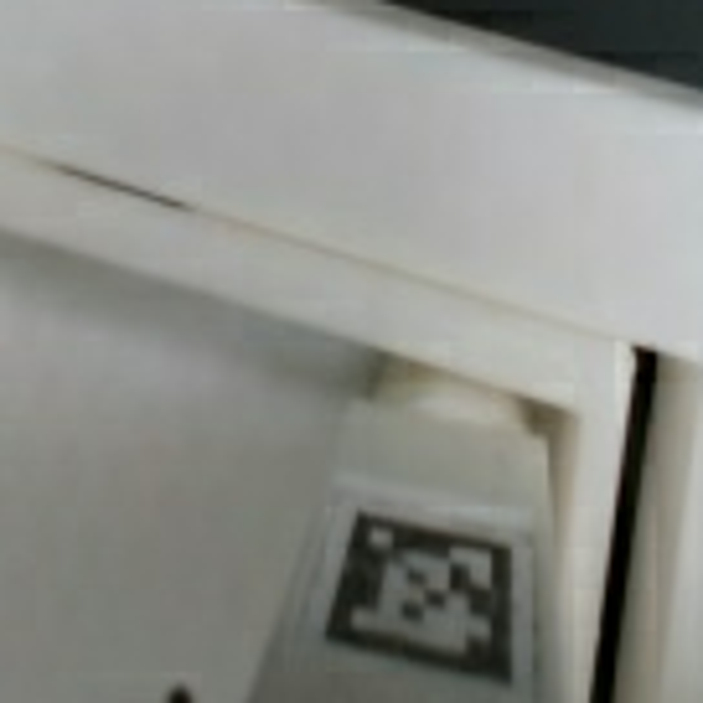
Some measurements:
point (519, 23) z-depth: 139 mm.
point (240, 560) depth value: 164 mm.
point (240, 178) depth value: 126 mm.
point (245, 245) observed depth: 127 mm.
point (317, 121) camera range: 122 mm.
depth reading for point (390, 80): 119 mm.
